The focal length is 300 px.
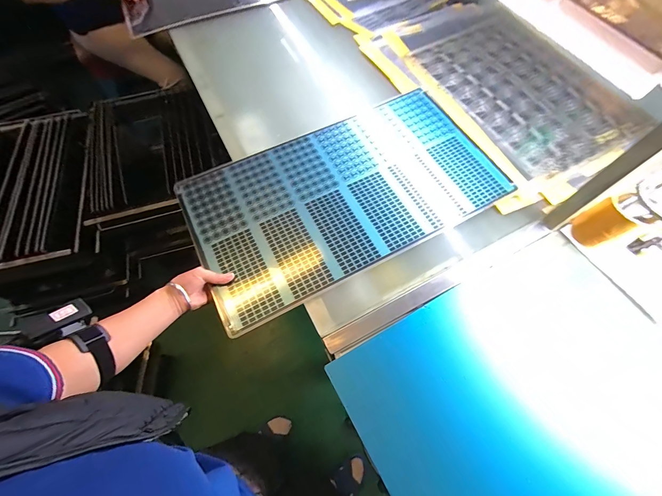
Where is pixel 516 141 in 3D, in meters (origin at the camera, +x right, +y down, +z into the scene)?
(0.414, -0.239, 0.669)

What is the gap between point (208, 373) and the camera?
1.22m

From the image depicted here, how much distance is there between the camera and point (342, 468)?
3.501 ft

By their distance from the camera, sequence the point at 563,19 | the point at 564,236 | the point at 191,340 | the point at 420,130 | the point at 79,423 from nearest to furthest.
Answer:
1. the point at 79,423
2. the point at 563,19
3. the point at 564,236
4. the point at 420,130
5. the point at 191,340

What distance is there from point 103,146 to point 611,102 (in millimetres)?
1516

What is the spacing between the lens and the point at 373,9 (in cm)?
89.7

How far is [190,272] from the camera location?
1.705 ft

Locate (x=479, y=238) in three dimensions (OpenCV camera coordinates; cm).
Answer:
(28.7, -1.9, 57.7)

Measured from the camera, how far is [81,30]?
4.218 ft

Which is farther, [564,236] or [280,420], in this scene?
[280,420]

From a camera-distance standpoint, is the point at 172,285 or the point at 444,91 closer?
the point at 172,285

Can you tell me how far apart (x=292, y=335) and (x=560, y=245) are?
1025mm

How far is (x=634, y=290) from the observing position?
557mm

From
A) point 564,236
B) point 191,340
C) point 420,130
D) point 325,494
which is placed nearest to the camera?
point 564,236

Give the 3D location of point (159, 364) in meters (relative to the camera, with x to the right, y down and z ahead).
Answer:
(-0.655, 0.447, 1.145)

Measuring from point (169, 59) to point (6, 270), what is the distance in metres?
1.08

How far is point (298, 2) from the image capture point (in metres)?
0.90

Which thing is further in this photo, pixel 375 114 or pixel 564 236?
pixel 375 114

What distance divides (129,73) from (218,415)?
1.61m

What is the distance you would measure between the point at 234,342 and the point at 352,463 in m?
0.64

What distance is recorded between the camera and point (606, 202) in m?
0.51

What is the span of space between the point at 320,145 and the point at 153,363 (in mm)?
1043

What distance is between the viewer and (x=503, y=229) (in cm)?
58.9
